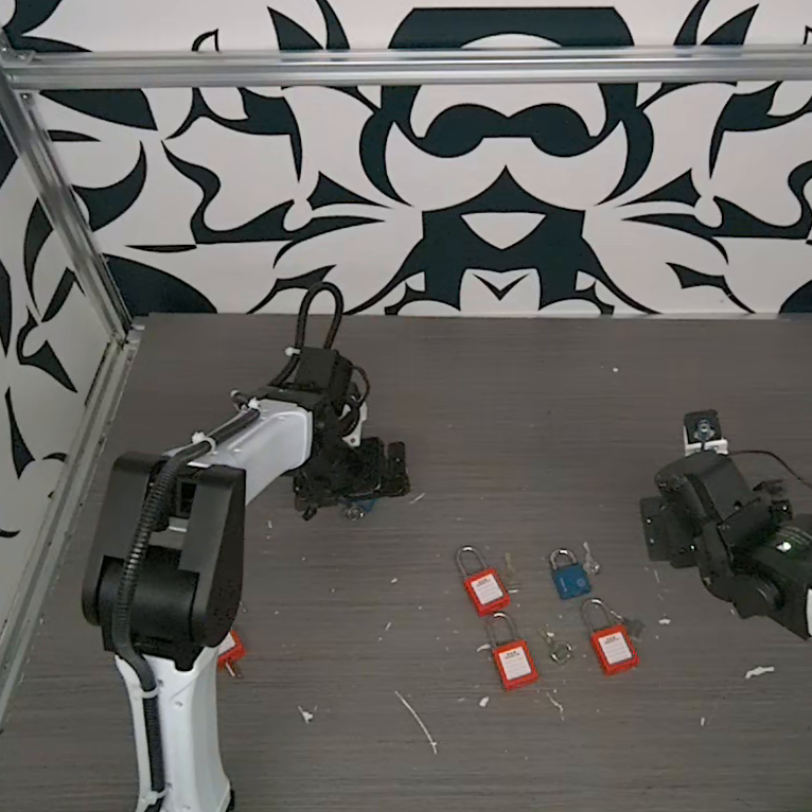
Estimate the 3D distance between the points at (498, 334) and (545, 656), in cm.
54.7
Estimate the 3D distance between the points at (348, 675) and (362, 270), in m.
0.603
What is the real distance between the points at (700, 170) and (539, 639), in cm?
66.8
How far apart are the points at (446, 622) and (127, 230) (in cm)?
71.8
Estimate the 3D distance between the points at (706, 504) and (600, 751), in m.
0.351
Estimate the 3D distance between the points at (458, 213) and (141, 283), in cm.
50.2
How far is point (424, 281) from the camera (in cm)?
123.8
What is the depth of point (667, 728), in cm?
85.7
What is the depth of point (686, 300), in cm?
127.7
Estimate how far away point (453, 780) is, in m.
0.825
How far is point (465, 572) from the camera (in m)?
0.962
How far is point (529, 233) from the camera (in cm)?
117.2
